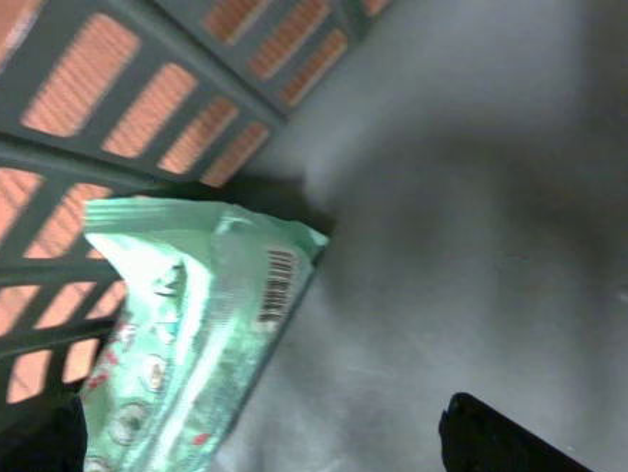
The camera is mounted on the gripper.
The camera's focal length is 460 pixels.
1. Would shoving the mint-green crinkled plastic packet seen at (210, 261) rightward bring it closer to the middle of the picture?
Yes
2. What sign is the mint-green crinkled plastic packet seen at (210, 261)'s horizontal offset from centre if rightward counts as positive, negative or positive?
Negative
